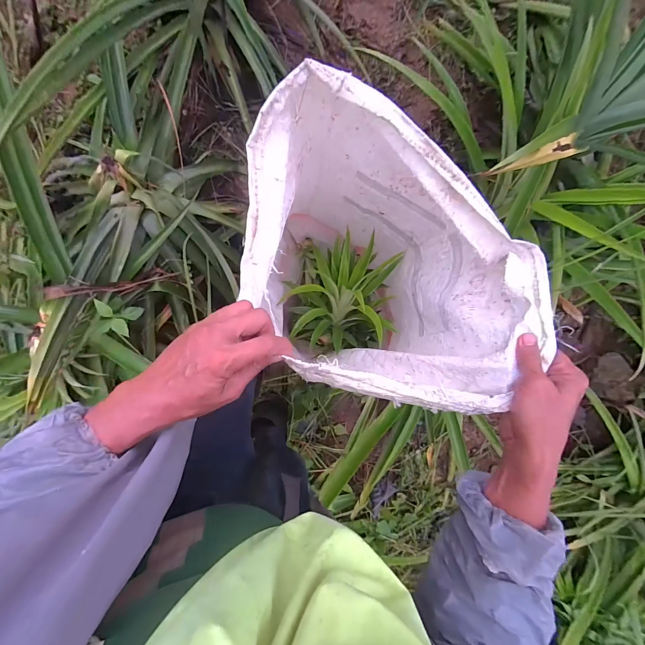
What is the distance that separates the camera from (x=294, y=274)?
936 millimetres

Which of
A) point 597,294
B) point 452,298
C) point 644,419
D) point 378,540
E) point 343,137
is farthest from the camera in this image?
point 378,540

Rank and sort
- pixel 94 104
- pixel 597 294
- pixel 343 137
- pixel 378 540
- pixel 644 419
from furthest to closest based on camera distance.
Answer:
pixel 378 540
pixel 644 419
pixel 94 104
pixel 597 294
pixel 343 137

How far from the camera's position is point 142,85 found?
0.86 meters

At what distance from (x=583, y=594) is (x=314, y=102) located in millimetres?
1780

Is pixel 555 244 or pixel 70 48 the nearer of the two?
pixel 70 48

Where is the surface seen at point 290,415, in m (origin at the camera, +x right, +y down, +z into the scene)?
(-0.118, 0.342, 1.204)

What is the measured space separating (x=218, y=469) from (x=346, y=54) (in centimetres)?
119.9

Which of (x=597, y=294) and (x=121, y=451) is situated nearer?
(x=121, y=451)

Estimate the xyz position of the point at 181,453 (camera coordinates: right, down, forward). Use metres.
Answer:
(-0.145, 0.136, 0.338)

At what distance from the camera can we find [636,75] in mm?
739

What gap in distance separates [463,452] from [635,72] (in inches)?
39.79

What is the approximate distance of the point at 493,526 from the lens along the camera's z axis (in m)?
0.32

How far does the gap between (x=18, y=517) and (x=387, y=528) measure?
58.32 inches

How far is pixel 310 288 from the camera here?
76.4cm

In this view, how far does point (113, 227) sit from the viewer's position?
82.2 centimetres

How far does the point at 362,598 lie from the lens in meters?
0.20

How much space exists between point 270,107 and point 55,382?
89.7cm

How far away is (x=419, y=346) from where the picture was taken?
0.71 meters

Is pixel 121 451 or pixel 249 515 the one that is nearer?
pixel 121 451

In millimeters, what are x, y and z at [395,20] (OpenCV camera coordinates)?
(224, -920, 996)

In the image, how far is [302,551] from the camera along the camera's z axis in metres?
0.27

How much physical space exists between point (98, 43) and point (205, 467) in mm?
837
